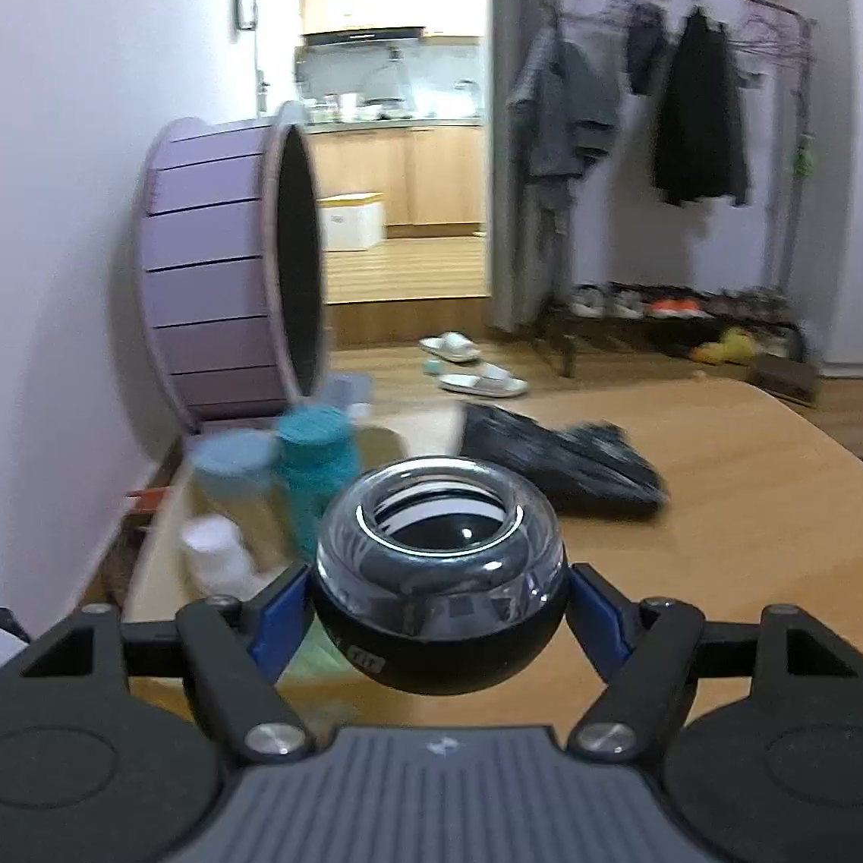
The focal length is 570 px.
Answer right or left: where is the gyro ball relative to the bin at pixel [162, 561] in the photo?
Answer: Right
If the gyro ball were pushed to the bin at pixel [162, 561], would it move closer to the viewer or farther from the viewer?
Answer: Farther
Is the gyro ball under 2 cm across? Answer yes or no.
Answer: No
